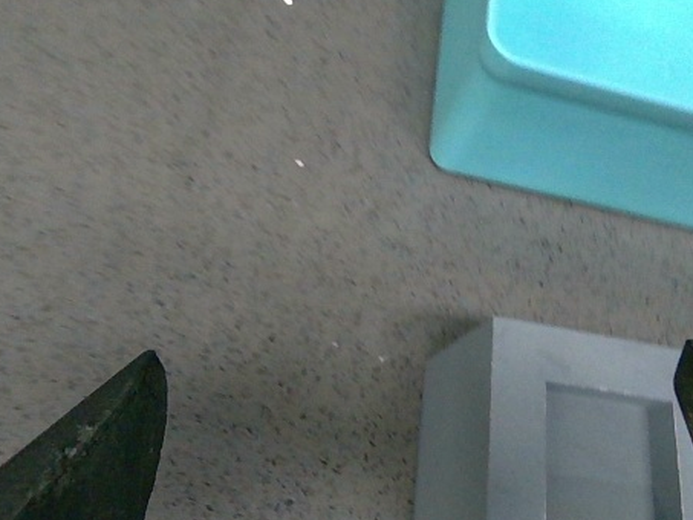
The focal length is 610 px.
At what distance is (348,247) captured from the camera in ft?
0.97

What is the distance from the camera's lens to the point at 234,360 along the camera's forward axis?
0.27 metres

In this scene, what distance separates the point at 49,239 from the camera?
10.65 inches

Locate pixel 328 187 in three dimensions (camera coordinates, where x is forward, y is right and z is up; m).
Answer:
(0.307, -0.009, 0.037)

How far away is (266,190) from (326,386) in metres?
0.10

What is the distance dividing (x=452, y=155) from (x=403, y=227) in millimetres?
43

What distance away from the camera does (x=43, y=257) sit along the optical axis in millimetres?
267

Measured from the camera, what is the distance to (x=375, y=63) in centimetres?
34.5

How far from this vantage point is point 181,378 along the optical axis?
259 millimetres

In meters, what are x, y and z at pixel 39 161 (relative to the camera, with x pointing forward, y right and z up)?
(0.284, -0.143, 0.046)

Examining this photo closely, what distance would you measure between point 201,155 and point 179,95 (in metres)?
0.04

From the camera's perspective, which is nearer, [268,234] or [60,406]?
[60,406]

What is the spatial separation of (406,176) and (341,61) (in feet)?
0.26

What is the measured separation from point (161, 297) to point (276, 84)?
0.13m

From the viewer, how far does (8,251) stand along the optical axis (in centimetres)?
26.5

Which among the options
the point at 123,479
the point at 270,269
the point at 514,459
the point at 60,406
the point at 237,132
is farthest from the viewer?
the point at 237,132

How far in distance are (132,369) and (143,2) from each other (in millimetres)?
296

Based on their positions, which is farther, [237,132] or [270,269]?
[237,132]

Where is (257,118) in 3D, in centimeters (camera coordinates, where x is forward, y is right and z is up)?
(31.5, -4.6, 7.3)

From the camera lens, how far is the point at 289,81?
1.077 ft

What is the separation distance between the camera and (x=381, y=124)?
0.33 m

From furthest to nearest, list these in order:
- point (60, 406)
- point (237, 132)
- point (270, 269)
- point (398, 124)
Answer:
point (398, 124) → point (237, 132) → point (270, 269) → point (60, 406)

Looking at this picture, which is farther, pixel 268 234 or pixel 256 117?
pixel 256 117
